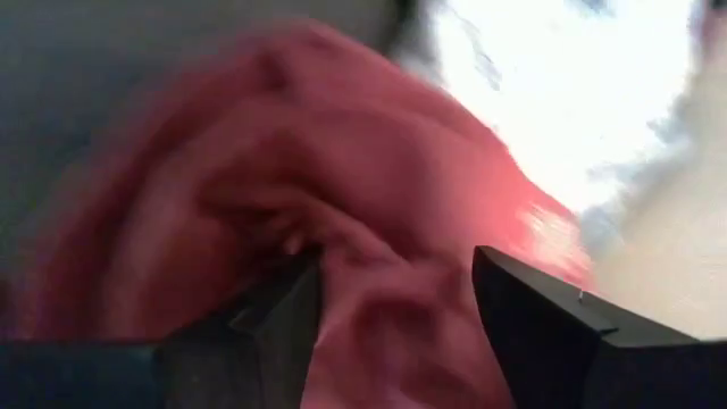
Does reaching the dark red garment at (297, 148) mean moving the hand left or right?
I'm going with left.
